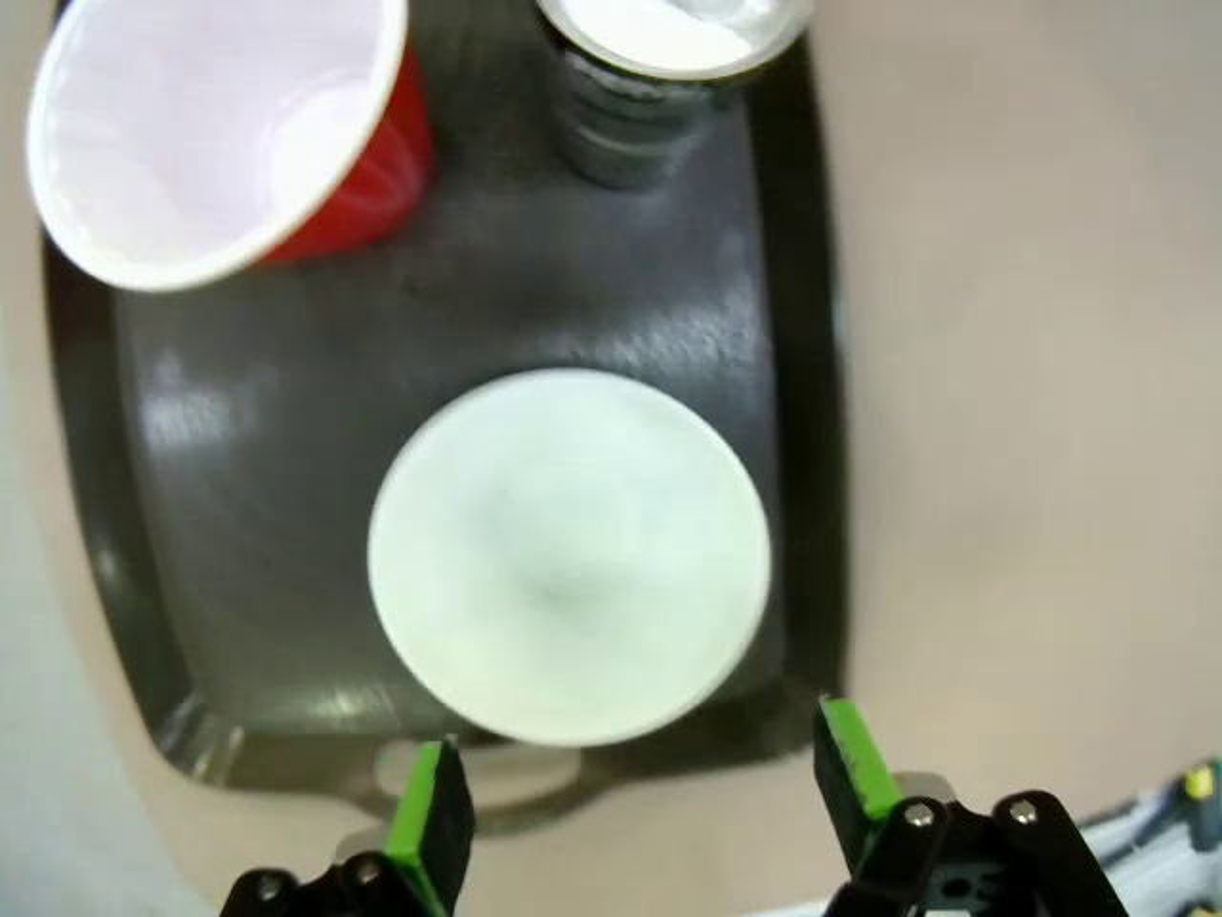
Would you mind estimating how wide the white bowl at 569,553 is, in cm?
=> 11.4 centimeters.
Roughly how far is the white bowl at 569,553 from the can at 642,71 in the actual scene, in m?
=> 0.129 meters.
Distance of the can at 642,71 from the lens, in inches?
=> 4.2 inches.
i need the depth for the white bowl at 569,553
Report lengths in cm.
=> 19.5 centimeters.
